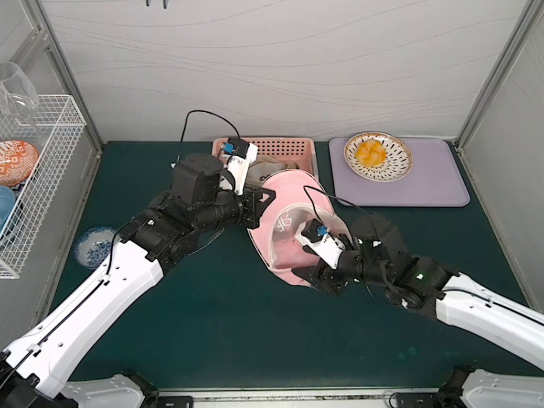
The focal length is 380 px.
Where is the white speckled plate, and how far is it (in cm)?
(397, 165), 116.4 cm
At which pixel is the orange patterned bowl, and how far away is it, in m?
(17, 159), 0.732 m
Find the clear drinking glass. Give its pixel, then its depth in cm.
(23, 99), 69.8 cm
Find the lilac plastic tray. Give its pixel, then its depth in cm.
(435, 177), 113.5 cm
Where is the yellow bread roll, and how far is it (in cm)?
(371, 152), 116.5 cm
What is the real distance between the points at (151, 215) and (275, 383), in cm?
48.7
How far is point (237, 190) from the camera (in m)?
0.629
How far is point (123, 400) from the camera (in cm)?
59.5
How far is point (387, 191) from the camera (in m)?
1.112
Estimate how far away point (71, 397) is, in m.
0.484
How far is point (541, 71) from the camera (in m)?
0.926
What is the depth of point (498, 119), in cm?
110.4
